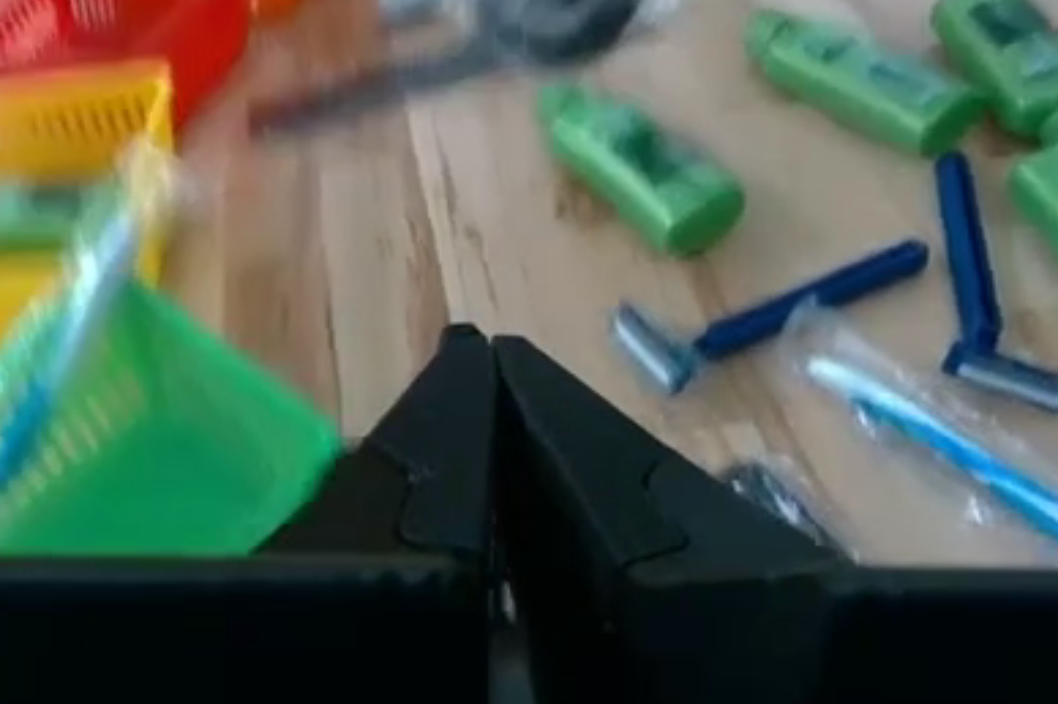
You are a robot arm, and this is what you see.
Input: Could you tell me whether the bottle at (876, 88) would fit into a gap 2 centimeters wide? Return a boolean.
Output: False
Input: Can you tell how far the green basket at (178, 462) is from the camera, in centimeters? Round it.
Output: 31
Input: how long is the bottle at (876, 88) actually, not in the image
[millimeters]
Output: 99
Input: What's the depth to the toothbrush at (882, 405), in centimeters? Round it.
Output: 28
